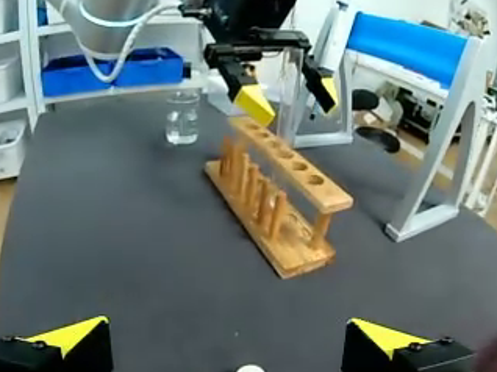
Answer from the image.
Please check if the wooden rack's width goes beyond 2 inches.
A. Yes
B. No
Answer:
A. Yes
How far is the wooden rack from where the picture was taken?
A. 27.2 inches
B. 13.9 inches
Answer:
B. 13.9 inches
